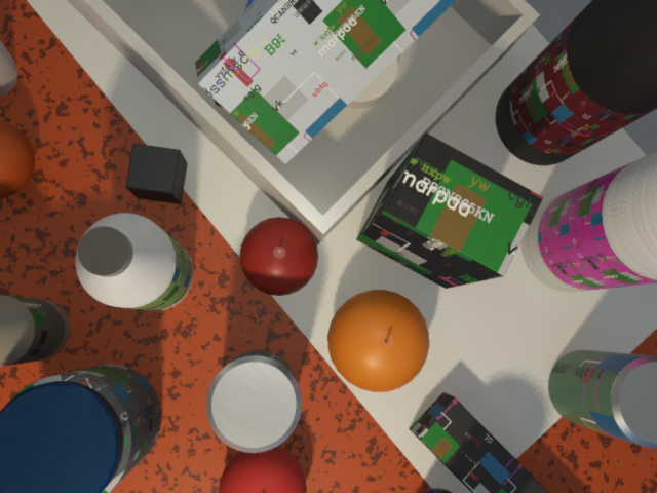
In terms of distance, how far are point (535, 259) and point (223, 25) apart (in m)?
0.350

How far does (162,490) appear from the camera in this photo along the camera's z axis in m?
0.569

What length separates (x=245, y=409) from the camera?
1.520 feet

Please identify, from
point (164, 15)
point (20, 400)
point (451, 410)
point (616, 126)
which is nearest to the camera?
point (20, 400)

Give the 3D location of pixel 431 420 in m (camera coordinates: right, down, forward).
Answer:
(0.085, 0.143, 0.556)

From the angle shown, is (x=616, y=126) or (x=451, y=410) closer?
(x=616, y=126)

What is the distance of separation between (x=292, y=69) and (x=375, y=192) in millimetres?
156

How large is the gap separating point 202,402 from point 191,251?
131mm

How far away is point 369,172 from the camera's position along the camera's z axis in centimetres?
53.7

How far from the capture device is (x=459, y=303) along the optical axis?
0.607 metres

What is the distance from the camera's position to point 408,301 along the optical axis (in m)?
0.548

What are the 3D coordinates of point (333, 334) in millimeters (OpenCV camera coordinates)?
(4, 70, 541)

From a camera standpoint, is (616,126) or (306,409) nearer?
(616,126)

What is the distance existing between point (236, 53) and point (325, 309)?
233mm

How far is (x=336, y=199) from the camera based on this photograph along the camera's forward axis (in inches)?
23.85

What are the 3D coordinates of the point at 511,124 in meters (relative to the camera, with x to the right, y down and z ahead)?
(0.161, -0.107, 0.594)

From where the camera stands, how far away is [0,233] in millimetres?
583

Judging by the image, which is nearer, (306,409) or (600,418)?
(600,418)

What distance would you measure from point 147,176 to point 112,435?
0.213m

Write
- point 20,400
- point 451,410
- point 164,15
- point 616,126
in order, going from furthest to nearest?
point 164,15, point 451,410, point 616,126, point 20,400

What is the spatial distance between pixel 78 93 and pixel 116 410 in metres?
0.300

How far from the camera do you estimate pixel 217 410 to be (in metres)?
0.462

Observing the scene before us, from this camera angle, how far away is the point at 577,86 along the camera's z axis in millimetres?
474
